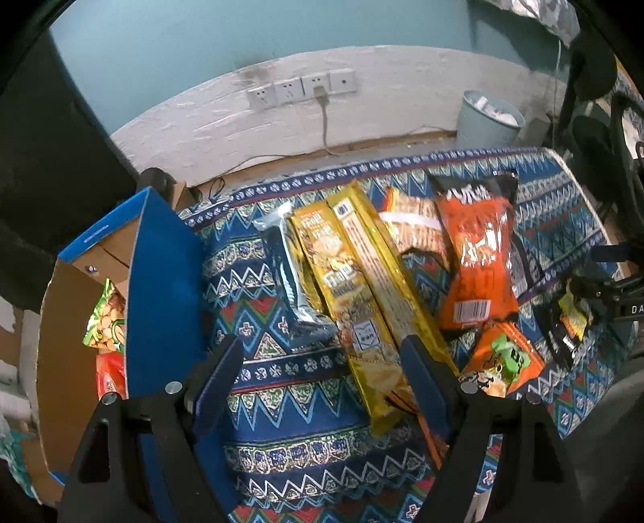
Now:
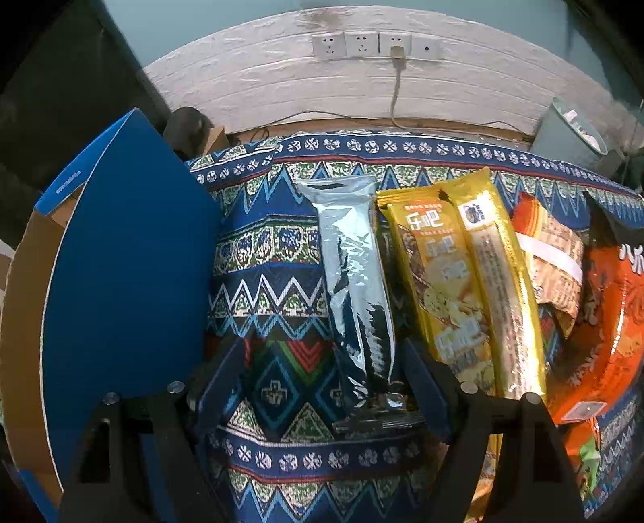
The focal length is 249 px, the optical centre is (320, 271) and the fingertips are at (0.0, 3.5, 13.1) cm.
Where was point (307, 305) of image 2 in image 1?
[258, 280]
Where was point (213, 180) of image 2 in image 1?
[193, 225]
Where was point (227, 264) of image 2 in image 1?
[211, 271]
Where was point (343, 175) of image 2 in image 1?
[270, 207]
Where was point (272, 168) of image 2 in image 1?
[229, 211]
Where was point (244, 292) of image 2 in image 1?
[223, 282]
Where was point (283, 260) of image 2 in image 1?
[242, 259]
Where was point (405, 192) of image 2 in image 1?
[305, 208]
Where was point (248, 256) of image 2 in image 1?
[222, 263]
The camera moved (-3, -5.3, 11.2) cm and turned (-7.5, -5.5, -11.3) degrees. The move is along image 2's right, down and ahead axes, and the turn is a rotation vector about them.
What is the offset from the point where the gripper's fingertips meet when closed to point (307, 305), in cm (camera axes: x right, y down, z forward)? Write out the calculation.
Match in image 1: (258, 280)
Lens distortion: small
Without the rotation = (258, 280) rotated by (7.5, 5.5, 11.3) degrees = (285, 238)
Parallax in y = 238 - 305 = -67 px
Pixels from centre = 238 - 271 = -33 px
Depth = (focal length · move down - pixels from centre · move ahead) / parallax = (249 · (-5.3) - (-33) · 11.2) / (-67) = (-1319.7 - (-369.6)) / (-67) = -950.1 / (-67) = 14.2 cm
Right of the camera = (x - centre x) · depth / focal length = (307 - 320) · 14.2 / 249 = -0.7 cm
Down from the camera = (y - centre y) · depth / focal length = (305 - 271) · 14.2 / 249 = 1.9 cm
From the fingertips = (right, down, depth) - fingertips = (-0.7, 1.9, 14.2) - (0.0, 3.5, 13.1) = (-0.7, -1.6, 1.1) cm
Between the fingers? no
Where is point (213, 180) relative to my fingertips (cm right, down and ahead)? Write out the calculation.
Match in image 1: (193, 225)
Lens distortion: too large to triangulate
Estimated depth ≈ 19.8 cm
Right of the camera ≈ -9.6 cm
Down from the camera ≈ -8.1 cm
From the fingertips = (right, down, depth) - fingertips = (-9.6, -8.1, 19.8) - (0.0, 3.5, 13.1) = (-9.6, -11.6, 6.7) cm
Between the fingers? no
